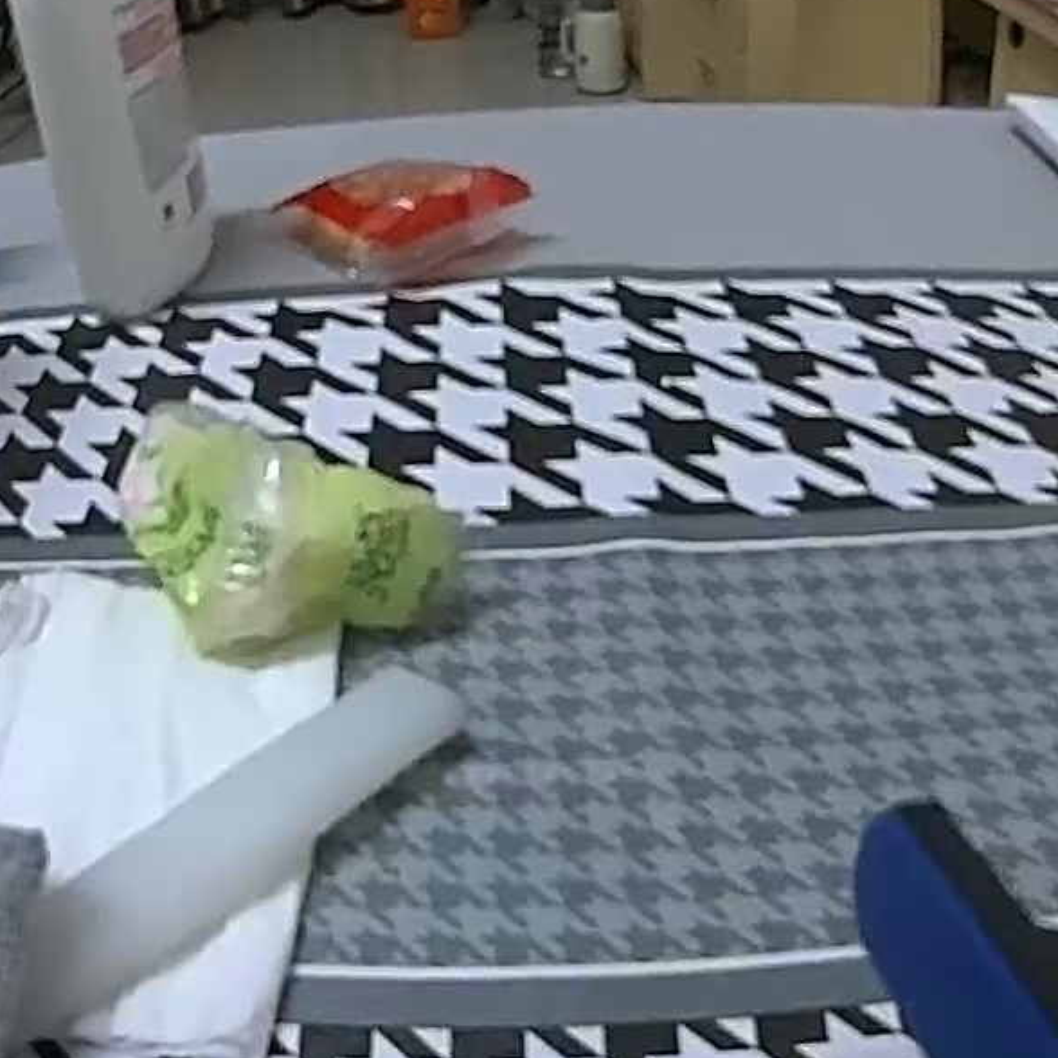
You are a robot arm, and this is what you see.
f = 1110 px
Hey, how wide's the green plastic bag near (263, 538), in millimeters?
Approx. 43 mm

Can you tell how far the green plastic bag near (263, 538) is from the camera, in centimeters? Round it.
Approx. 21 cm

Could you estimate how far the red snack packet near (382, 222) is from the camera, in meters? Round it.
Approx. 0.35 m

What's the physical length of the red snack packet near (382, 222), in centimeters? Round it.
Approx. 7 cm

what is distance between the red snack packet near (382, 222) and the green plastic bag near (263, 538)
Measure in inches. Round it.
Approx. 7 in

